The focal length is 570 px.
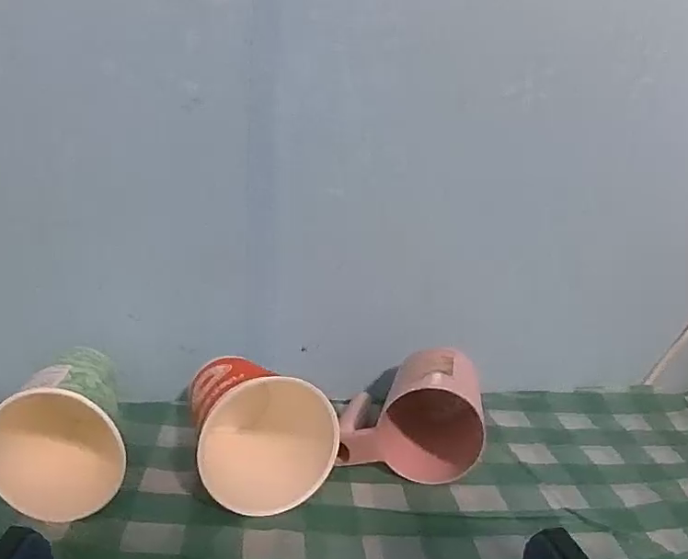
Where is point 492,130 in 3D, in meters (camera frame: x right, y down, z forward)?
(0.123, -0.125, 0.447)

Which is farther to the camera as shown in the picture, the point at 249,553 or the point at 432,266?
the point at 432,266

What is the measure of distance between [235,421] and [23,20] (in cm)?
33.6

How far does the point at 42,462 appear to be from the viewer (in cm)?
30.2

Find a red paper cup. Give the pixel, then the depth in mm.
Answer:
(266, 445), 358 mm

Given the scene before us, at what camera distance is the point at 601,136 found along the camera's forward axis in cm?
46.9

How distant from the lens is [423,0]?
1.332 feet

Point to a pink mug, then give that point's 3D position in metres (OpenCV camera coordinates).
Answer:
[431,431], at (0.065, 0.109, 0.398)

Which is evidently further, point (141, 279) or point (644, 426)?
point (644, 426)

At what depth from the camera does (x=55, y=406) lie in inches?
11.25

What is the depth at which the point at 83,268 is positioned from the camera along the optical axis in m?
0.404

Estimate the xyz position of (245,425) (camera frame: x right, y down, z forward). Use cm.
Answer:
(-6.3, 9.3, 34.9)

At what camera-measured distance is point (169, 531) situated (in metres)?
0.291

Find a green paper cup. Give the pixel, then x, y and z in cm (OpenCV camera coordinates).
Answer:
(54, 450), at (-18.3, 10.4, 31.2)

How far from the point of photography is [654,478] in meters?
0.395

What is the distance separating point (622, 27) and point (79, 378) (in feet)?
1.747

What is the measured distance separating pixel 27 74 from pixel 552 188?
1.430 feet

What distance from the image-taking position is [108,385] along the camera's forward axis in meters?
0.344

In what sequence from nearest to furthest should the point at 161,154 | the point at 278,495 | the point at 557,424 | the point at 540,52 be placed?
the point at 278,495 → the point at 161,154 → the point at 540,52 → the point at 557,424

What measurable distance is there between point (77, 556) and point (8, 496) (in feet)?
0.194
